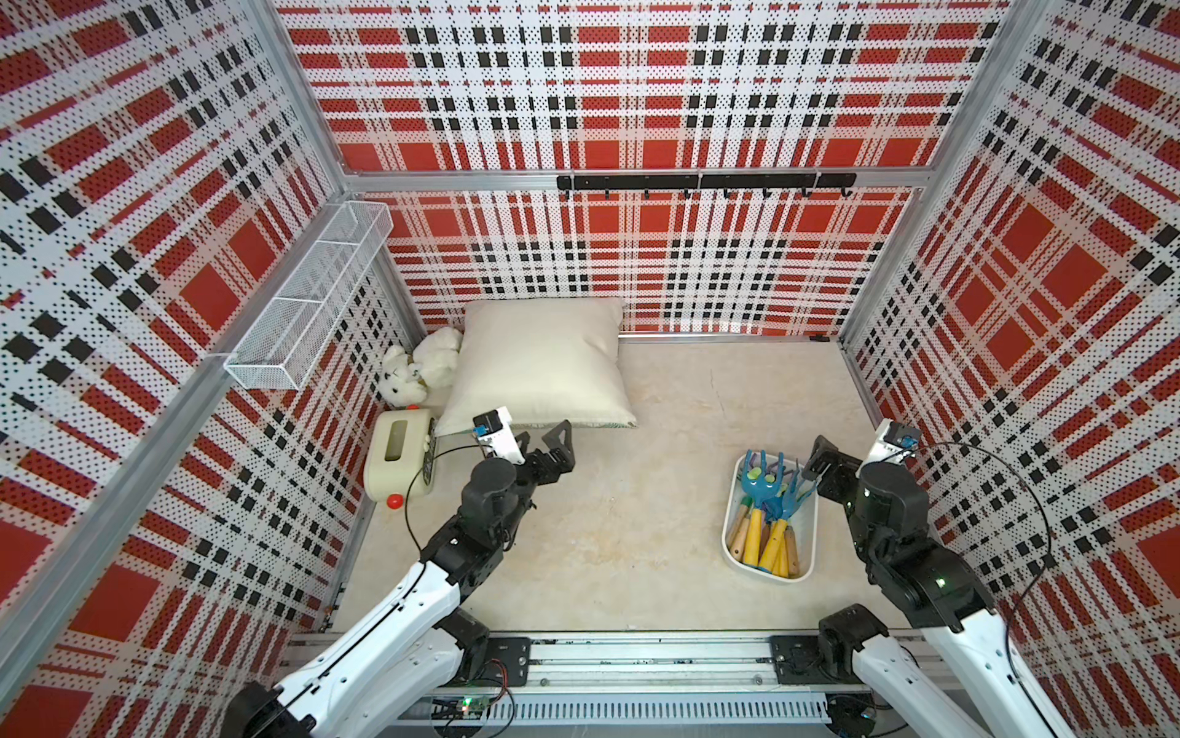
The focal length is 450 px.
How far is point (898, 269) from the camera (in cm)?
106.3
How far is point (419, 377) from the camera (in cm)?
106.9
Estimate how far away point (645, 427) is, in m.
1.057
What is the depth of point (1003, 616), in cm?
78.8
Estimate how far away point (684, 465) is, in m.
1.003
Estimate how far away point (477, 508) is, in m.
0.554
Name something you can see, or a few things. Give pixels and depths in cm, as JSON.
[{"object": "dark green hoe wooden handle", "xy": [794, 569], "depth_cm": 82.8}, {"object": "white plush toy", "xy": [407, 378], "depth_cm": 105.0}]
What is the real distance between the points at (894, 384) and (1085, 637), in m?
0.568
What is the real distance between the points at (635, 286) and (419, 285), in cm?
55.6
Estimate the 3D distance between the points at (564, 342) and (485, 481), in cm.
49.6
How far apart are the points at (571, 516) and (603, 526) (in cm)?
6.9
